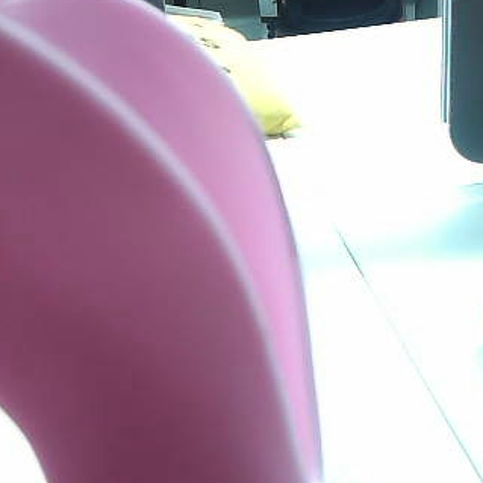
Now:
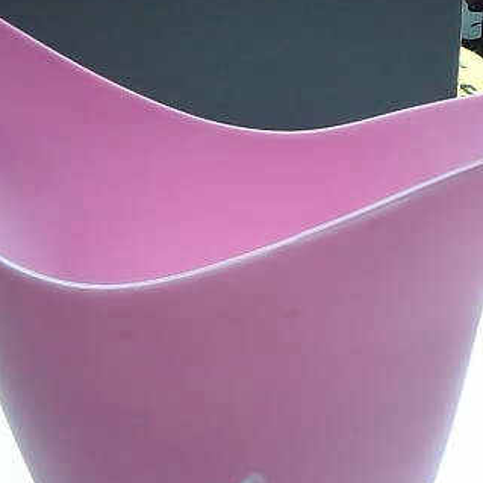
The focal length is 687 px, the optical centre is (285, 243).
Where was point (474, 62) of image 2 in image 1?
[231, 40]
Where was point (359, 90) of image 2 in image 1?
hidden
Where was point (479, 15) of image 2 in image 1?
out of view
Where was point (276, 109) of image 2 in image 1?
out of view
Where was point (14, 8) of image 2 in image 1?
out of view
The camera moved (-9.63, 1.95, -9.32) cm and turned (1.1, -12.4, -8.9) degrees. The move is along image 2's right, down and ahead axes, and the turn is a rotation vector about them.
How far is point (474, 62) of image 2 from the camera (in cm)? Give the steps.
Match in image 1: (231, 40)
Lens distortion: small
Corrected for the turn = (231, 40) rotated by (-1.1, 12.4, 8.9) degrees = (411, 58)
Shift in x = 411 − 474 = -63 px
Pixels from centre = 411 − 285 = 126 px
Depth = (focal length × move right − pixels from centre × move ahead) / shift = (687 × (-9.63) − 126 × (-9.32)) / (-63) = (-6615.81 − (-1174.32)) / (-63) = -5441.49 / (-63) = 86.4 cm
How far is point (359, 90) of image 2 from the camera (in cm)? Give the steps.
Match in image 1: hidden, so can't triangulate
Depth ≈ 56.3 cm
